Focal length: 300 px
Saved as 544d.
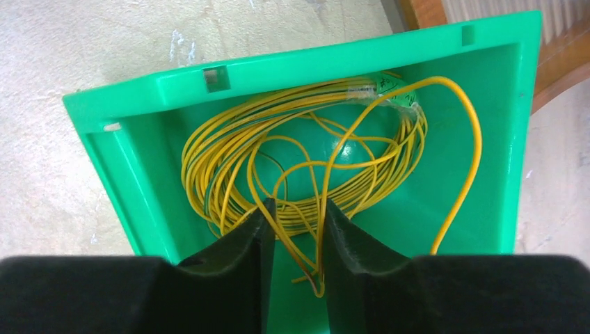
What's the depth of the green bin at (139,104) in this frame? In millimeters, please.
88 mm
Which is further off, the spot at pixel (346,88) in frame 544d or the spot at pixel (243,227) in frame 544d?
The spot at pixel (346,88) in frame 544d
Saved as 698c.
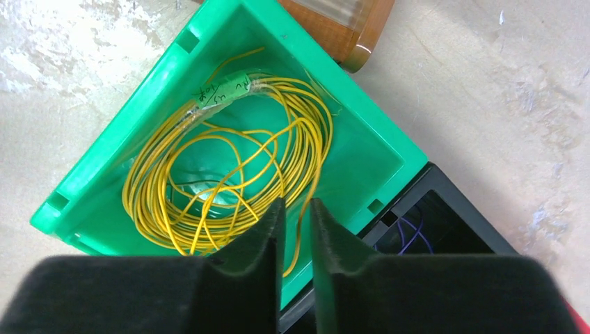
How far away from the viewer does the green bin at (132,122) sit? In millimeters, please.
124 mm
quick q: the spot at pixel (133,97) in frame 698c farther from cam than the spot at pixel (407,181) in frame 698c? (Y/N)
N
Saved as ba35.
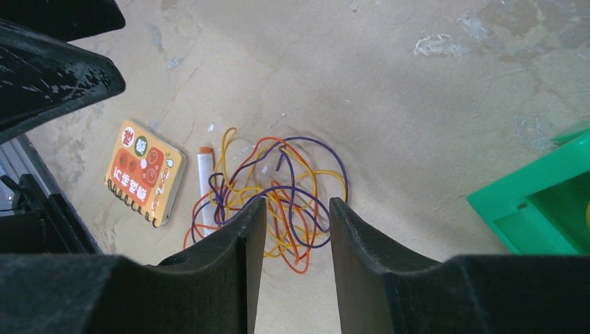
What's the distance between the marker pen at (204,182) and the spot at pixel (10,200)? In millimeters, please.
411 mm
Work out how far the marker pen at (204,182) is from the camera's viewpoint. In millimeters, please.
273 mm
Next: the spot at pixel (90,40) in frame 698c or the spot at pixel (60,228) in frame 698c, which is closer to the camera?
The spot at pixel (60,228) in frame 698c
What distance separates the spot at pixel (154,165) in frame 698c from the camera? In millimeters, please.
158 mm
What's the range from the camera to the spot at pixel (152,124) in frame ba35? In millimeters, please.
320 mm
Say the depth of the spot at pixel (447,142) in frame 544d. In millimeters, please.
163 mm
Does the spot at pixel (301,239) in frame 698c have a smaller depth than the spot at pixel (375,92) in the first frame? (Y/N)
N
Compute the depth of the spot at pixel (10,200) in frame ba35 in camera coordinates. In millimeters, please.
462 mm
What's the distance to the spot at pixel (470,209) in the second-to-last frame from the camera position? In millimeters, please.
158 mm
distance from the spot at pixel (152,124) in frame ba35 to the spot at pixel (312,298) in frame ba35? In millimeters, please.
239 mm
